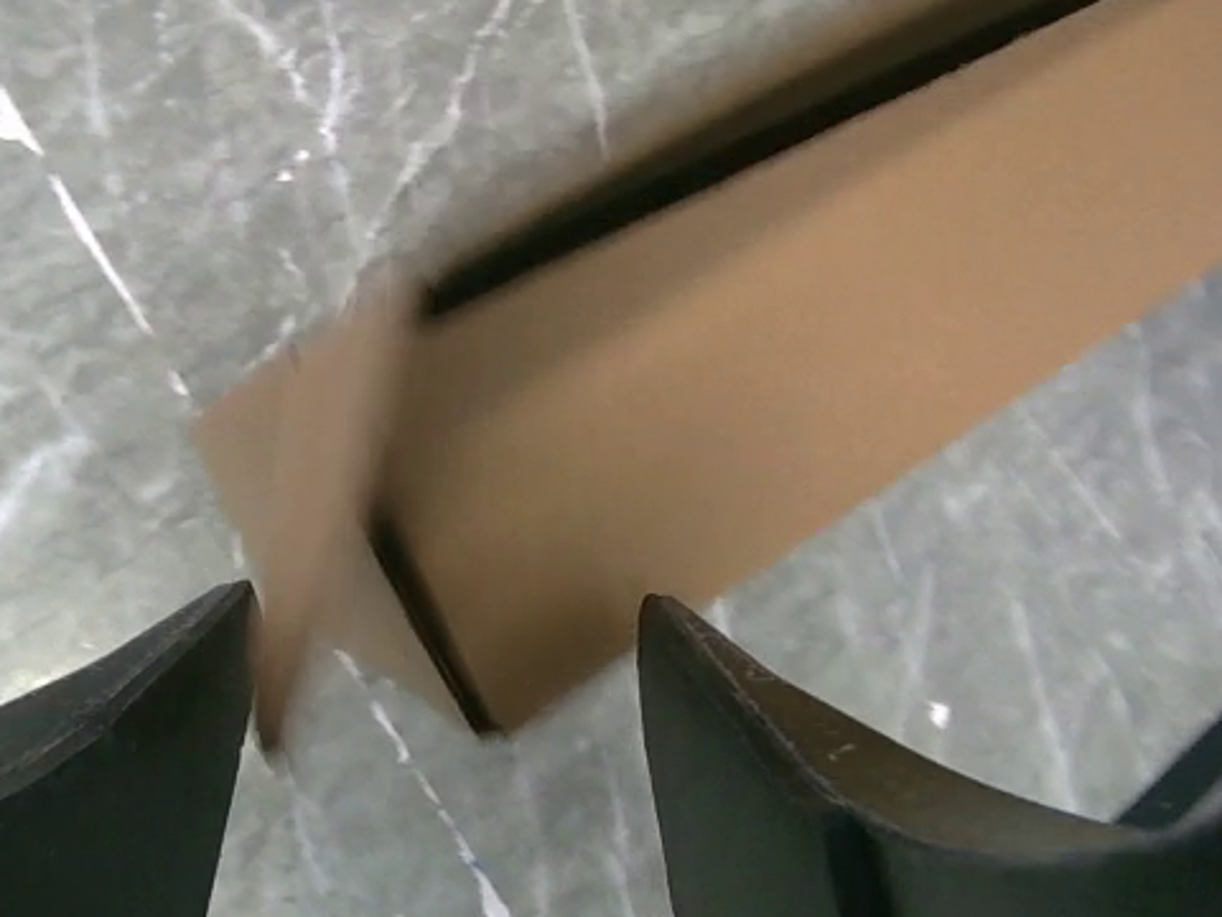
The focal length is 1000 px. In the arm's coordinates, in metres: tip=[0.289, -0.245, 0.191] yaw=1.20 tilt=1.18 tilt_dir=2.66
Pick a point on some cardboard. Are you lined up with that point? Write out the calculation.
Cardboard: at (1136, 136)
Going straight down, the gripper lands at: (319, 698)
Offset right in the picture ≈ 0.133 m
Offset up in the picture ≈ 0.099 m
Picture right, in the arm's axes = (cos(yaw), sin(yaw)) = (cos(1.20), sin(1.20)) = (0.362, 0.932)
Picture up, in the arm's axes = (-sin(yaw), cos(yaw)) = (-0.932, 0.362)
Move = offset right * picture right + offset up * picture up = 0.133 * (0.362, 0.932) + 0.099 * (-0.932, 0.362) = (-0.044, 0.160) m
Target = tip + move = (0.289, -0.245) + (-0.044, 0.160) = (0.245, -0.085) m
Distance to move = sqrt((-0.044)^2 + 0.160^2) = 0.166 m
Lined up (within 0.02 m)? 0.166 >= 0.02, so no
